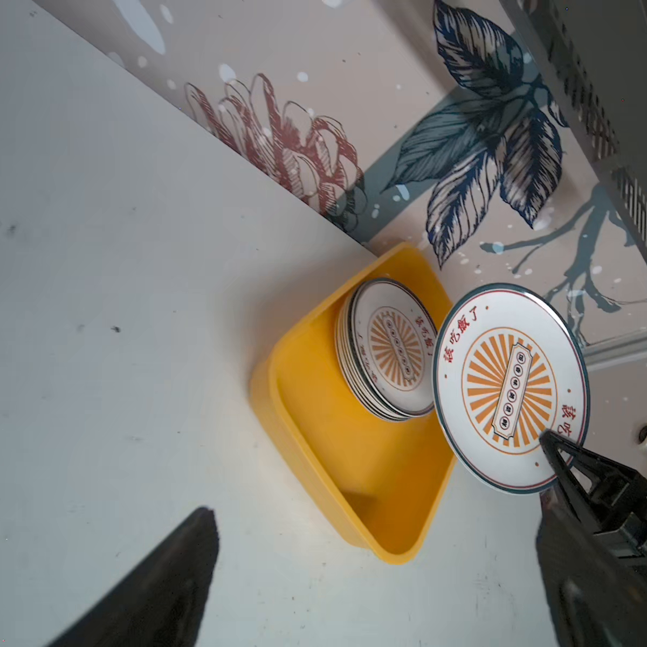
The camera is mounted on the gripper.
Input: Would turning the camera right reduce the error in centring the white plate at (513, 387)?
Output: yes
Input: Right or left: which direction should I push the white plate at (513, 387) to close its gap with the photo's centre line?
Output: left
